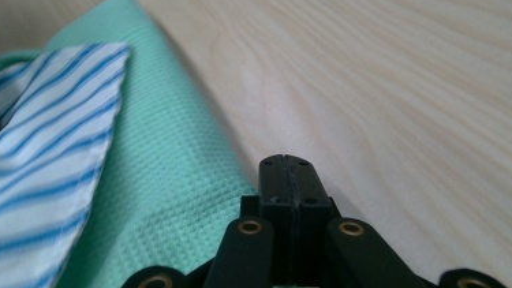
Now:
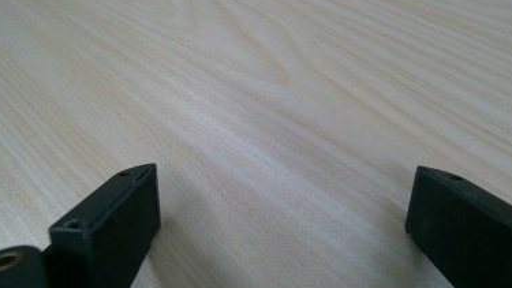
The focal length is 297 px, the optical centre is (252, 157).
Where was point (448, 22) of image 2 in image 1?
out of view
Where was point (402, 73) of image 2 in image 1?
[499, 216]
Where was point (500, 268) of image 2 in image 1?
on the gripper
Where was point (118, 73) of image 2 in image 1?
hidden
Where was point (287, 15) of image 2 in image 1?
[368, 116]
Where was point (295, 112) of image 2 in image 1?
hidden
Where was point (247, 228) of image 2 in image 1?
out of view
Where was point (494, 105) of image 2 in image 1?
out of view
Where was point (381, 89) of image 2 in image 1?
[470, 236]
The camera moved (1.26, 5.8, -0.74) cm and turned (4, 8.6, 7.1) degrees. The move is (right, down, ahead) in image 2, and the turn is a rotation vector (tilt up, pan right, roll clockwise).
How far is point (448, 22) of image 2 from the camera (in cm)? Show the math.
Same point in image 1: out of view, so can't triangulate
Depth ≈ 14.7 cm
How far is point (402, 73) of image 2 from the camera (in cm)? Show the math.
Same point in image 1: (499, 216)
Lens distortion: small
With the camera's turn undone = (499, 216) rotated by (-4, -8.6, -7.1) degrees = (440, 205)
Disparity in y = 205 − 73 = 132 px
Pixels from centre = 205 − 157 = 48 px
Depth = (focal length × move down − pixels from centre × move ahead) / disparity = (297 × 5.8 − 48 × (-0.74)) / 132 = (1722.6 − (-35.52)) / 132 = 1758.12 / 132 = 13.3 cm
